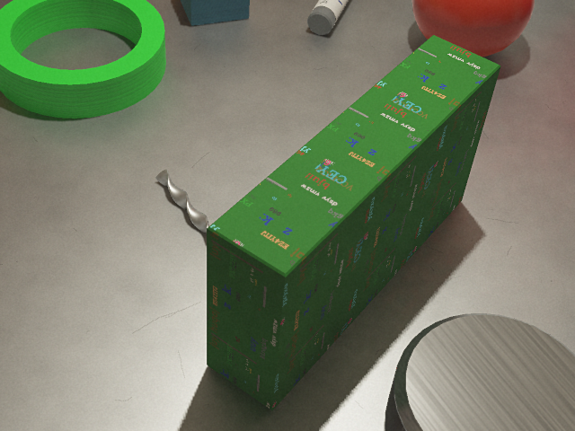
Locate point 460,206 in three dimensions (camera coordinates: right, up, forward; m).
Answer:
(0.093, 0.005, 0.478)

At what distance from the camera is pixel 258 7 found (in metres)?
0.60

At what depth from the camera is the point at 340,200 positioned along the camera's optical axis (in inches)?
13.62

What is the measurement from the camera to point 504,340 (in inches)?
14.71

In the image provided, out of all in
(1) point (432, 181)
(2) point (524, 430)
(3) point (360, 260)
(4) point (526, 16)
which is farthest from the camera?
(4) point (526, 16)

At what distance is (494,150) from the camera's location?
511 mm

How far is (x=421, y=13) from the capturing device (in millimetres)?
546

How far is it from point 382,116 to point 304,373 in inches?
4.65

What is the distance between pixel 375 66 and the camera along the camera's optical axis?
55.9cm

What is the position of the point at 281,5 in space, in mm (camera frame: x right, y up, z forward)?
(-4, 141, 600)

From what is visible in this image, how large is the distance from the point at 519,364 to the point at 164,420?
150mm

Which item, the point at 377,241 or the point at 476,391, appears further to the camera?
the point at 377,241

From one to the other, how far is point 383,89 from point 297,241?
101mm

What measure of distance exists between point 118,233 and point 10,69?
12.2 cm

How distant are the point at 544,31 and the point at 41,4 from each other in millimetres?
327

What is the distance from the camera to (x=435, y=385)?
35.6cm

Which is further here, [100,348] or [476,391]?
[100,348]

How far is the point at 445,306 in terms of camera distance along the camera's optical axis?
0.43 metres

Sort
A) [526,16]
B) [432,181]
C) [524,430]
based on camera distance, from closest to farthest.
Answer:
[524,430], [432,181], [526,16]

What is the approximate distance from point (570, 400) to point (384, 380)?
0.08 metres

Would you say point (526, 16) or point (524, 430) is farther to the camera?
point (526, 16)

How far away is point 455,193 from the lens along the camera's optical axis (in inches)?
18.17

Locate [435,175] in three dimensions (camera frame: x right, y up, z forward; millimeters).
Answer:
(68, 19, 414)
